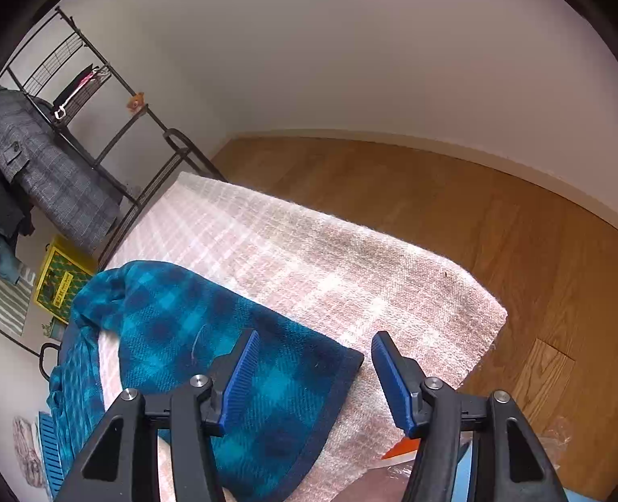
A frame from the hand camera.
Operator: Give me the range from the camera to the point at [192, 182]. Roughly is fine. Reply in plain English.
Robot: It's about 0.44 m away.
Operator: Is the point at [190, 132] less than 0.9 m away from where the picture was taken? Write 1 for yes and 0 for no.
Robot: 0
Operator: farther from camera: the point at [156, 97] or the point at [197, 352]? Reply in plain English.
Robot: Probably the point at [156, 97].
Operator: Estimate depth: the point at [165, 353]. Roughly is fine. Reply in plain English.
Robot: I'd estimate 0.17 m.
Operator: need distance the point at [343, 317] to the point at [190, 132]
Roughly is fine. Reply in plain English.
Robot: I'd say 1.56 m.
